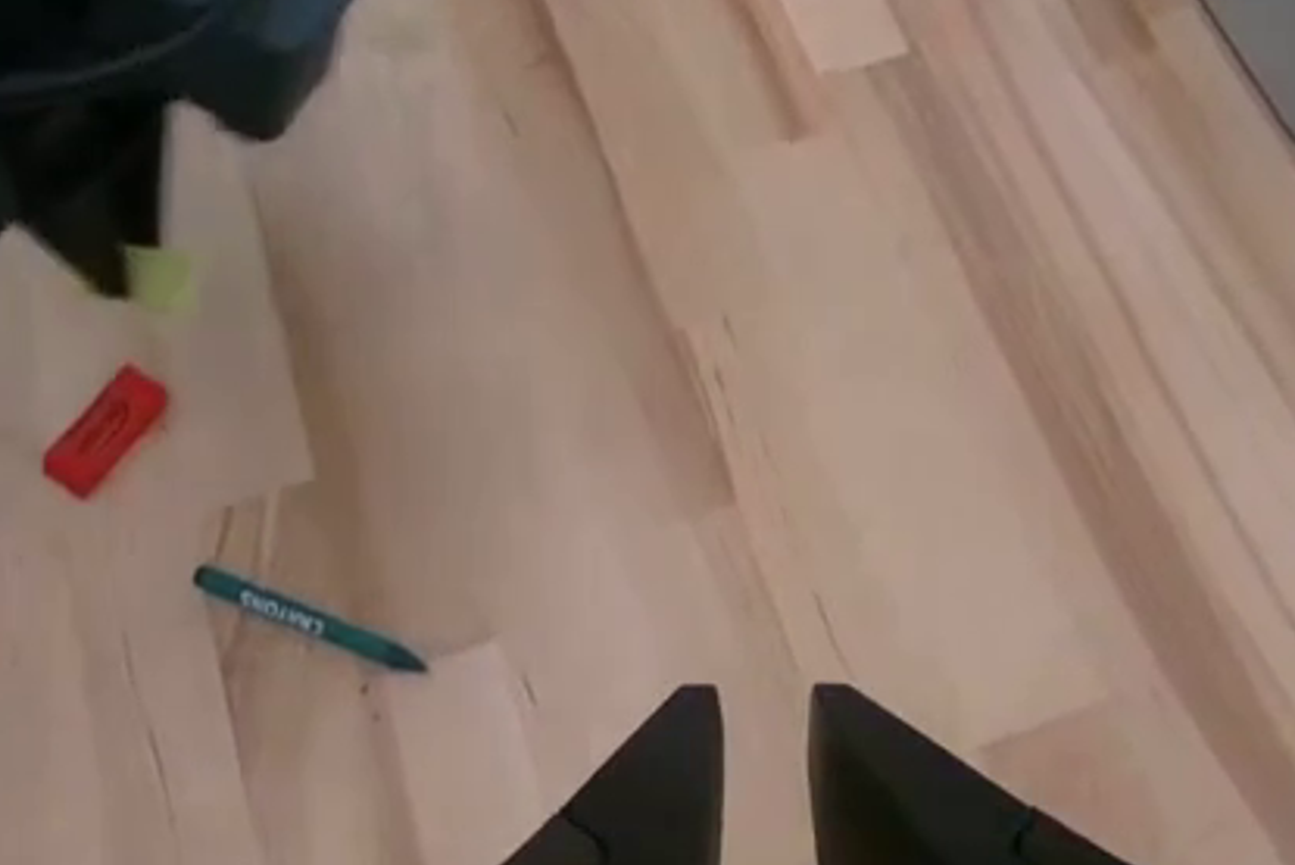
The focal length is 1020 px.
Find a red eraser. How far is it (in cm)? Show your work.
Pixel: (132, 401)
Opposite edges: (60, 482), (151, 379)
Apparent size = sqrt((151 - 60)**2 + (482 - 379)**2) = 137 px
True size ~ 4.8 cm
Depth = focal length * true size / apparent size = 1020 * 4.8 / 137 = 35.7 cm
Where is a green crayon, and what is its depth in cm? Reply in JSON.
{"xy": [223, 585], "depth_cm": 34.7}
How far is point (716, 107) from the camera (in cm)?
41.0
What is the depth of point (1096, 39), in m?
0.42
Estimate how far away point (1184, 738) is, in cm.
32.6
